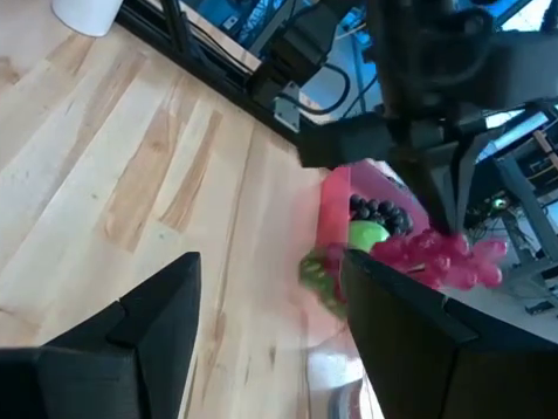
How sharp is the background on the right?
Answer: Somewhat blurry
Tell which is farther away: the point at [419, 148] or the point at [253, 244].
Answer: the point at [253, 244]
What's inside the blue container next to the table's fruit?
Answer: The container is pink rather than blue, and it holds dark, round grape-like items and something green.
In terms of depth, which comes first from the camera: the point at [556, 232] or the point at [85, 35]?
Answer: the point at [85, 35]
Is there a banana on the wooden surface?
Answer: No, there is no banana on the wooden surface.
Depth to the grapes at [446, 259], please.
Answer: about 0.280 metres
